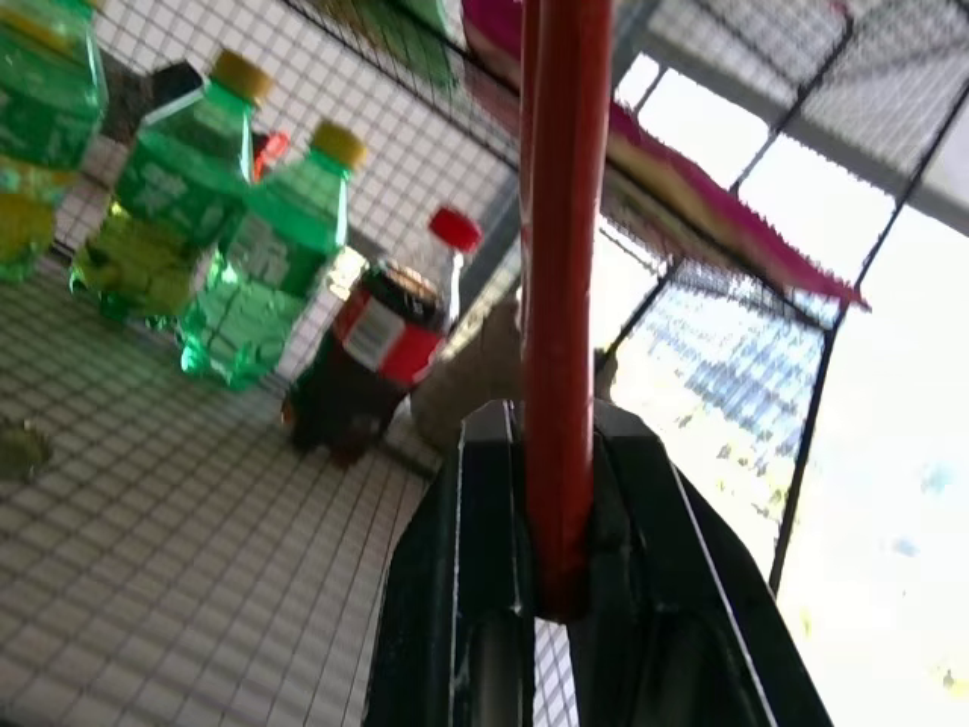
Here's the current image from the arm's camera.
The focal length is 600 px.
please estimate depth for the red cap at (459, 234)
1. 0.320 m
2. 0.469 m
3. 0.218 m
1.
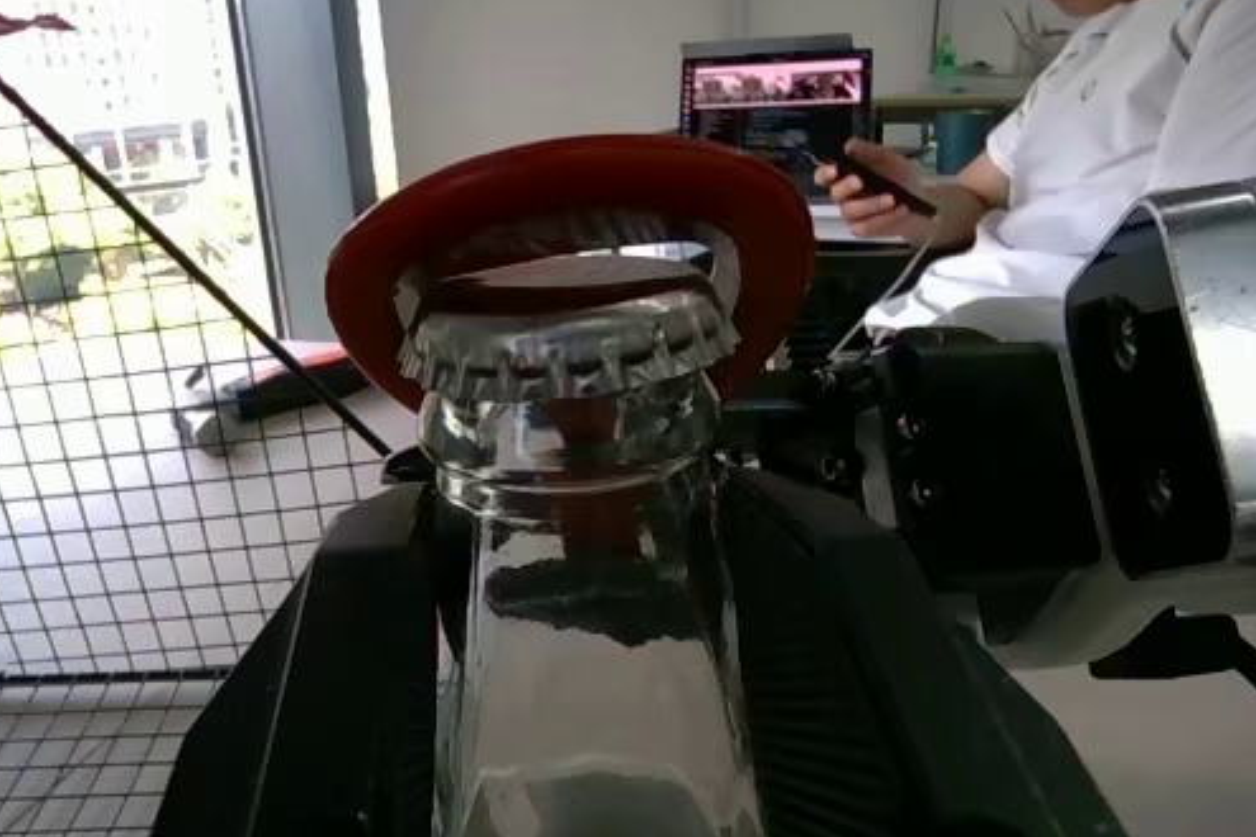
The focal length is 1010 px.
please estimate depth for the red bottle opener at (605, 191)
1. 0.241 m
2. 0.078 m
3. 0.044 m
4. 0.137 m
2.
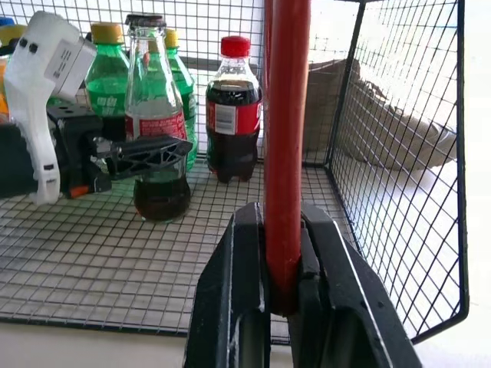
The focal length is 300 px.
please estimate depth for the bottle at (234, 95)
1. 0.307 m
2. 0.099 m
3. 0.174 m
1.
